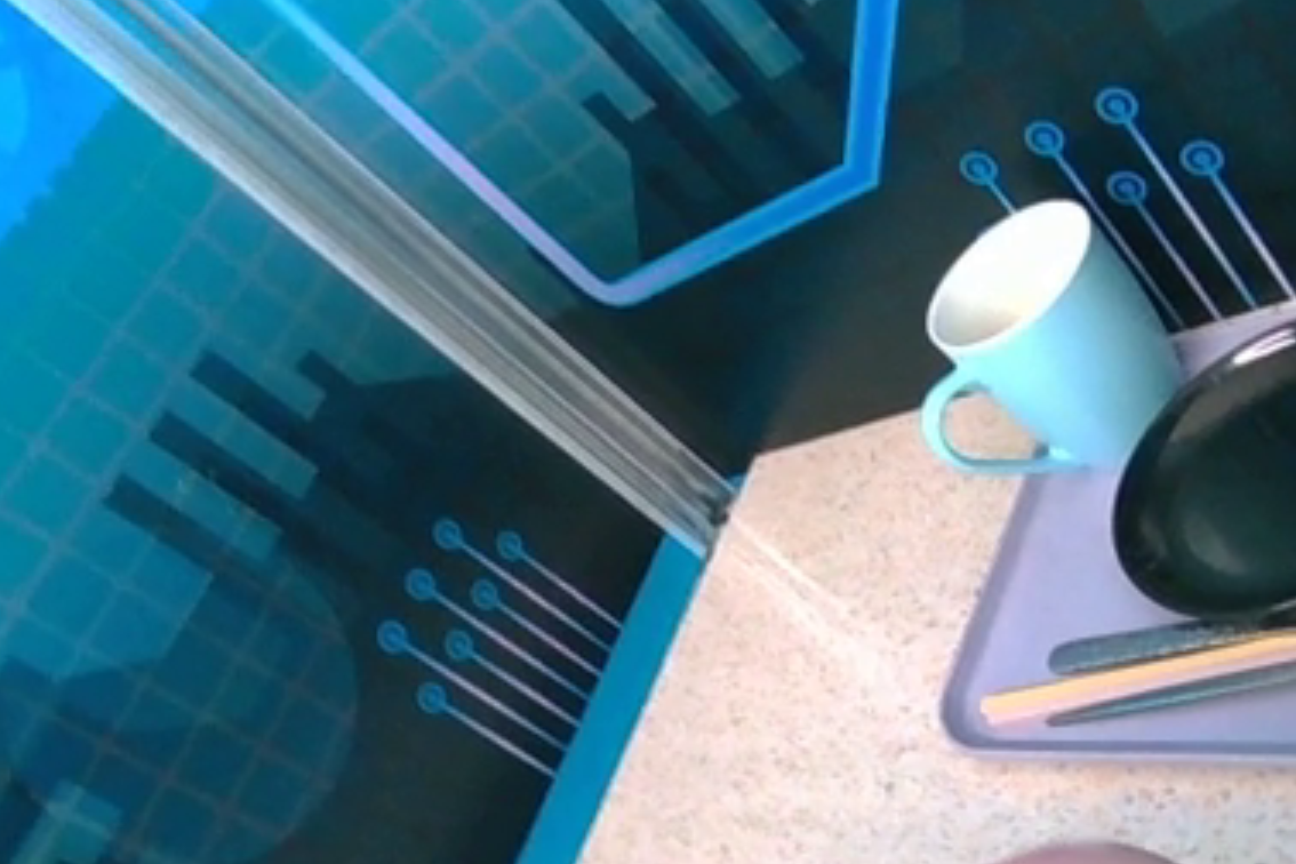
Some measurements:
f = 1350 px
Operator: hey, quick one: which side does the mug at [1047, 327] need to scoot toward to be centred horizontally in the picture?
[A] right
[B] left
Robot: [B]
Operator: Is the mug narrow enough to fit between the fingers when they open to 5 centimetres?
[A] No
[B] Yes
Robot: [A]
